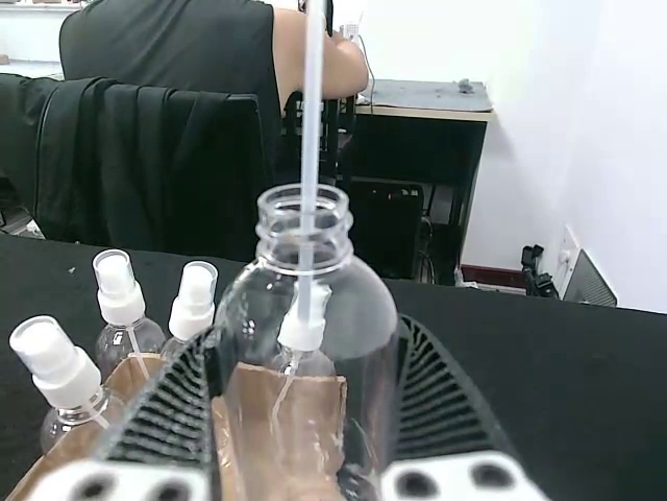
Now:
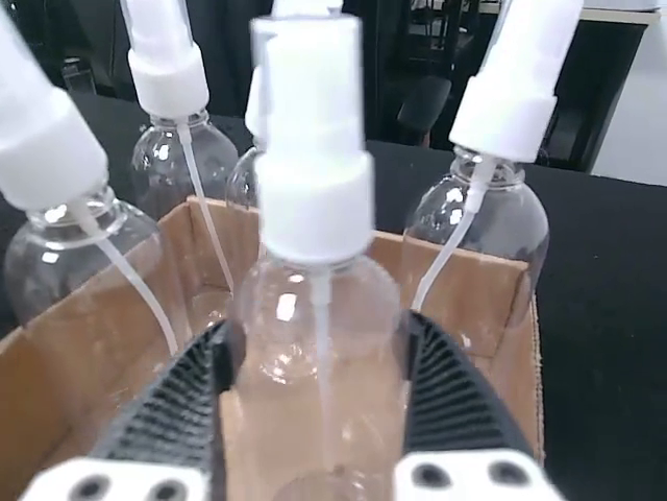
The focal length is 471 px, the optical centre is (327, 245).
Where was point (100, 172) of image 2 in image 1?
[98, 383]
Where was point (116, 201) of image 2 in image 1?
[103, 393]
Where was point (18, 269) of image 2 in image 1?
[52, 438]
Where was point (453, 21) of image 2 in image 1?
[333, 127]
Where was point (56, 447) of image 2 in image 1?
out of view
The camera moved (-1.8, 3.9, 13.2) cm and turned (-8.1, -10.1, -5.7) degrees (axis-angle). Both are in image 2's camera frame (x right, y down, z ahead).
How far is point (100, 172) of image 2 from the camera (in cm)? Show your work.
Same point in image 1: (98, 383)
Lens distortion: small
Corrected for the turn = (98, 383) rotated by (8.1, 10.1, 5.7) degrees = (190, 289)
Shift in y = 289 - 172 = 117 px
Pixels from centre = 289 - 245 = 44 px
Depth = (focal length * move down - pixels from centre * move ahead) / shift = (471 * 3.9 - 44 * 13.2) / 117 = (1836.9 - 580.8) / 117 = 1256.1 / 117 = 10.7 cm
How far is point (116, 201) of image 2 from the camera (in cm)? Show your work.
Same point in image 1: (103, 393)
Lens distortion: small
Corrected for the turn = (103, 393) rotated by (8.1, 10.1, 5.7) degrees = (194, 299)
Shift in y = 299 - 201 = 98 px
Pixels from centre = 299 - 245 = 54 px
Depth = (focal length * move down - pixels from centre * move ahead) / shift = (471 * 3.9 - 54 * 13.2) / 98 = (1836.9 - 712.8) / 98 = 1124.1 / 98 = 11.5 cm
